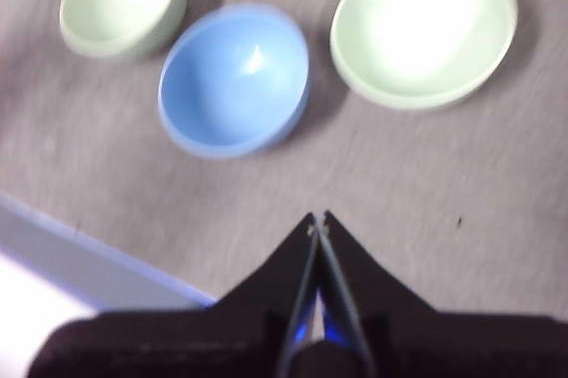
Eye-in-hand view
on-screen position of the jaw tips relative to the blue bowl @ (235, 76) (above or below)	Below.
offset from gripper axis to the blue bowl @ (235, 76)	Left: 81 millimetres / down: 30 millimetres.
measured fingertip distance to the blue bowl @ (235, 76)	325 millimetres.
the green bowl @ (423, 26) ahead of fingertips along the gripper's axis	290 millimetres.
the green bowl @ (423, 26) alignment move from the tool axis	Right: 93 millimetres / up: 20 millimetres.
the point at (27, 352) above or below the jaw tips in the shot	Below.
